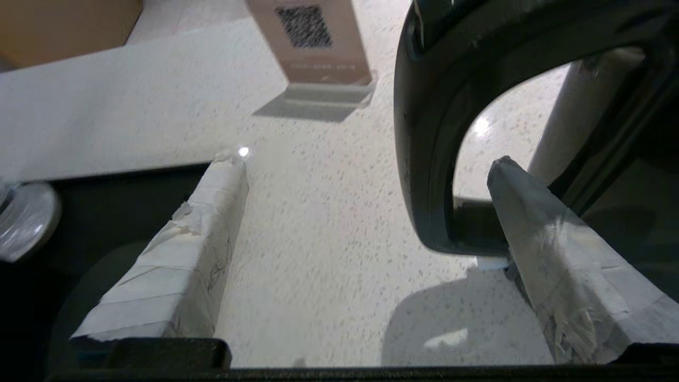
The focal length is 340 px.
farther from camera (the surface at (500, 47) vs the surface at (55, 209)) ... surface at (55, 209)
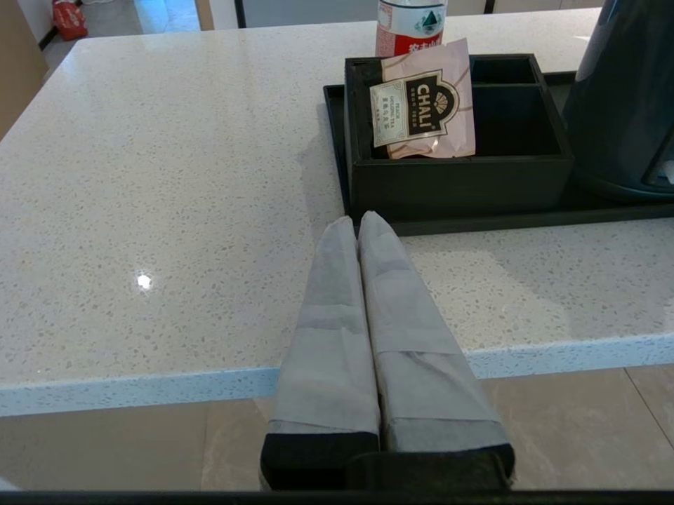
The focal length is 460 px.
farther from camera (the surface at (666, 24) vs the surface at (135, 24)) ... surface at (135, 24)
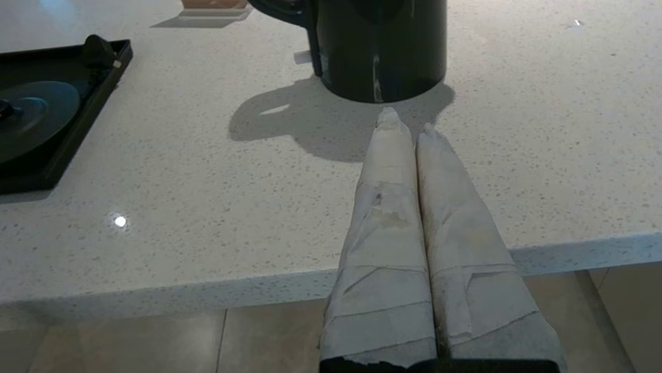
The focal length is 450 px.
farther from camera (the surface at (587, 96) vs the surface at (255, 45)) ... surface at (255, 45)
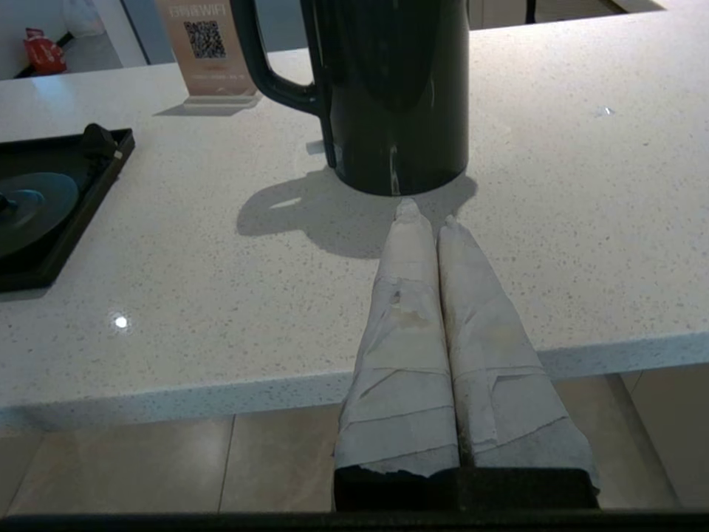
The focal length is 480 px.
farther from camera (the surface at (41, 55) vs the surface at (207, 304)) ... surface at (41, 55)
